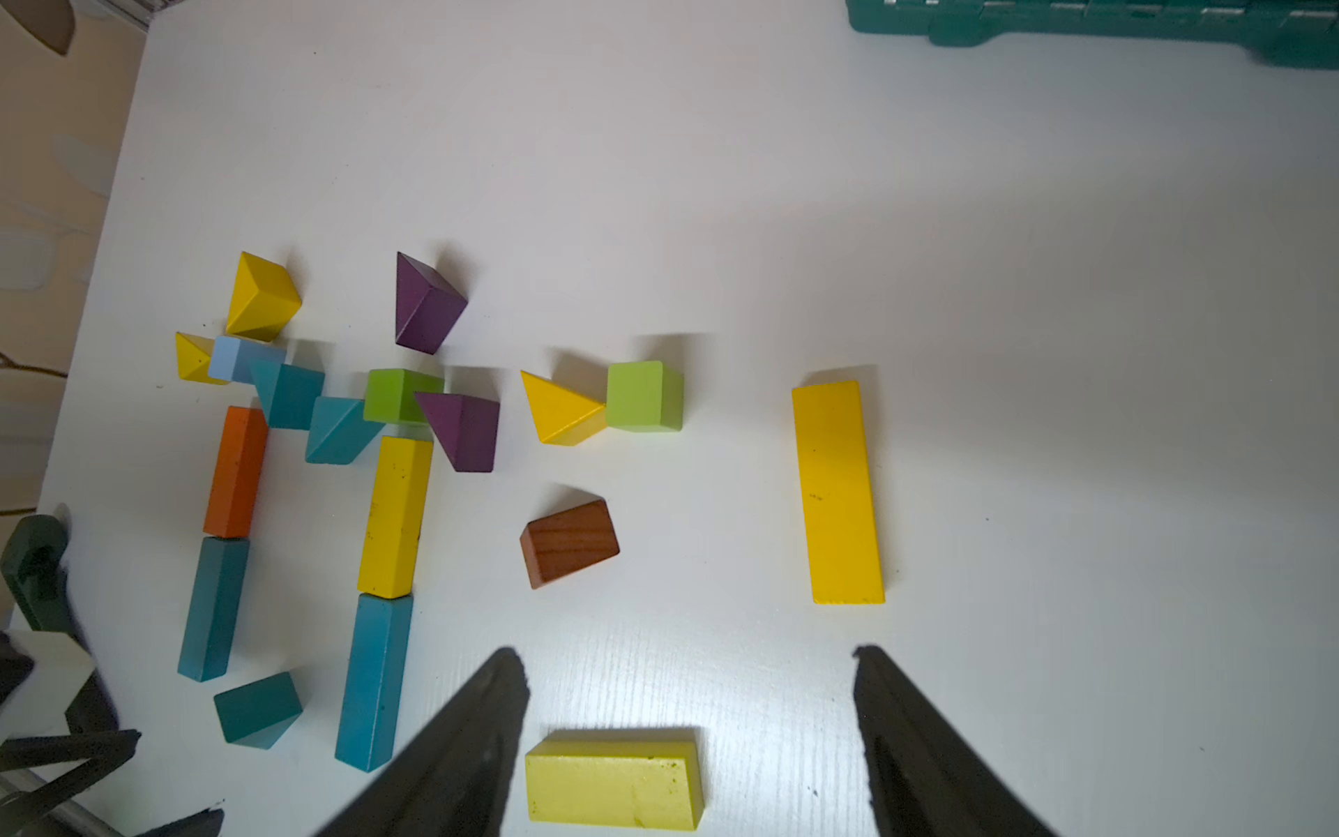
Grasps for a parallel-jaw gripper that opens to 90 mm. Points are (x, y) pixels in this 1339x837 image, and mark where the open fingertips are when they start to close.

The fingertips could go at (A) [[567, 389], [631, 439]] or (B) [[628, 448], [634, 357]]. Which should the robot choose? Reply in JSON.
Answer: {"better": "B", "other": "too_narrow"}

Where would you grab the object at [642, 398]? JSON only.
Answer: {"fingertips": [[609, 452], [611, 357]]}

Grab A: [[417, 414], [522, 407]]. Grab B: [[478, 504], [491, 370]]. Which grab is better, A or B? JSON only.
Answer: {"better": "B", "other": "blocked"}

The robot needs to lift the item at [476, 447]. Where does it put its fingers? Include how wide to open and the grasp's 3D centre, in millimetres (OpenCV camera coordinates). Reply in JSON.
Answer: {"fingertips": [[471, 491], [495, 382]], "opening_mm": 63, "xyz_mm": [-119, 14, 284]}

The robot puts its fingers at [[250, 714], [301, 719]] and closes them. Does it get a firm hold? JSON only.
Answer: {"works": true}

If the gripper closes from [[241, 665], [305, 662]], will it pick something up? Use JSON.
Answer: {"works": false, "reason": "slips"}

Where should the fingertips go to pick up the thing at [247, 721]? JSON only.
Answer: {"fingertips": [[266, 663], [277, 757]]}

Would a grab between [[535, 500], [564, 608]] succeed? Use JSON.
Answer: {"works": true}

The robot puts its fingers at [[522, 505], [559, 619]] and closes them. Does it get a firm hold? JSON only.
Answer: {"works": true}

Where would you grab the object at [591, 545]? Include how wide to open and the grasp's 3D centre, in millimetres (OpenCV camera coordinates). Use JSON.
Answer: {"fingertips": [[554, 496], [585, 593]], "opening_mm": 52, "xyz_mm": [-60, 68, 256]}

